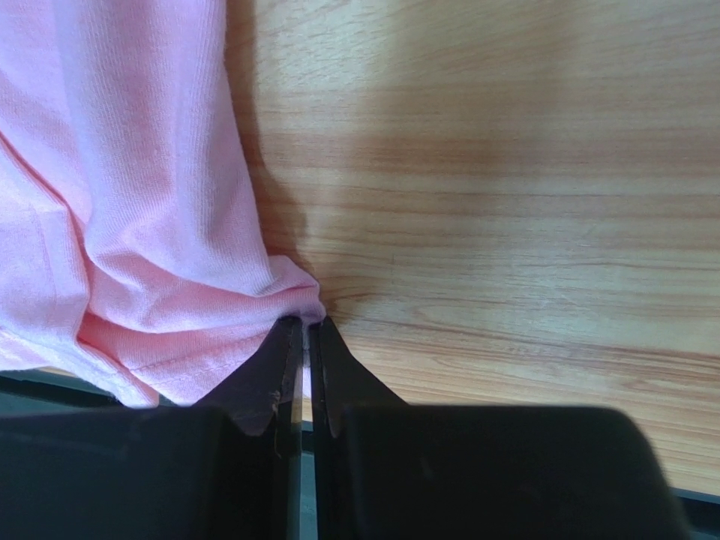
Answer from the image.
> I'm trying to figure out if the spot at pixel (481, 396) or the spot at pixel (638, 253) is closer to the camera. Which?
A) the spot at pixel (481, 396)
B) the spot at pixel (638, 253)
B
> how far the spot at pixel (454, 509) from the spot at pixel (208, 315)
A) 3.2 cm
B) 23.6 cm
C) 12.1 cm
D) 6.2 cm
C
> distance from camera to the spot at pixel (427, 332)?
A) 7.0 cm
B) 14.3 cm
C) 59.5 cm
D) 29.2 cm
B
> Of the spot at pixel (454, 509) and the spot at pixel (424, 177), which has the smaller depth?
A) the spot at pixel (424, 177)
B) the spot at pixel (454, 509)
B
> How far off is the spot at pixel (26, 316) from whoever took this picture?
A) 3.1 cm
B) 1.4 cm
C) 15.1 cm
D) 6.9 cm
C
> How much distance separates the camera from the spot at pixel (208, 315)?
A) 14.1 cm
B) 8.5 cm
A
